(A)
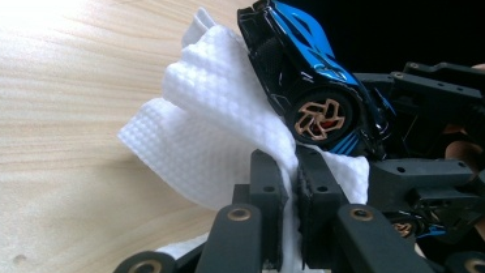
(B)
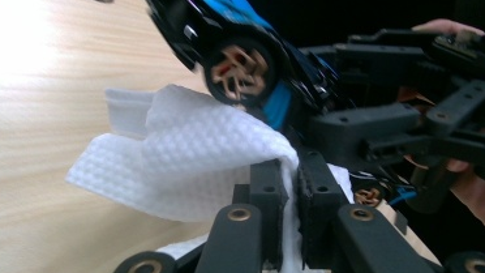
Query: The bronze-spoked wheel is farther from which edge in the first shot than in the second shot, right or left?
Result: left
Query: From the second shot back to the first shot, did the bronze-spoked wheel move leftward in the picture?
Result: no
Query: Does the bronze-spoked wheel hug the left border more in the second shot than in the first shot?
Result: yes
